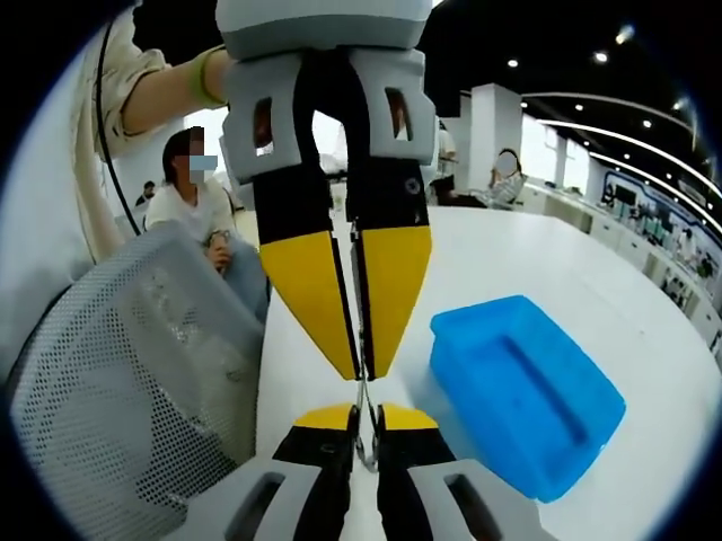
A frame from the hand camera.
> Is the spot at pixel (x=469, y=224) more in the foreground than the spot at pixel (x=553, y=340)? (Y/N)
N.
> I need to know: is the spot at pixel (x=248, y=293) nearer the camera than the spot at pixel (x=467, y=102) is? (Y/N)
Y.
> For this image, determine the depth of the spot at pixel (x=420, y=228).
64 millimetres.
> The spot at pixel (x=544, y=168) is how far from the camera?
3697 millimetres.
> In this picture, how far from the camera is the spot at pixel (x=499, y=348)?
216 millimetres.
